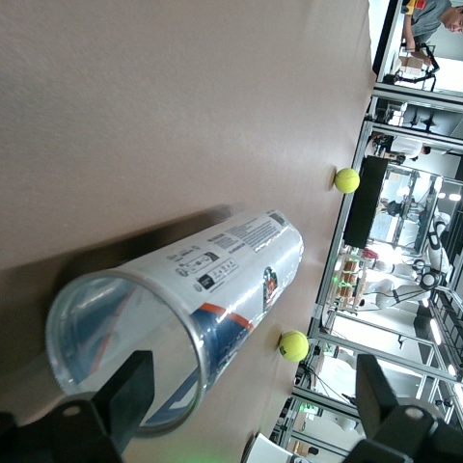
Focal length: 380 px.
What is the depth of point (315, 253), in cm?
104.5
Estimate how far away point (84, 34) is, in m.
0.140
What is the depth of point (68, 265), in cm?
16.5
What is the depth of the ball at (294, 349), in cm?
82.3
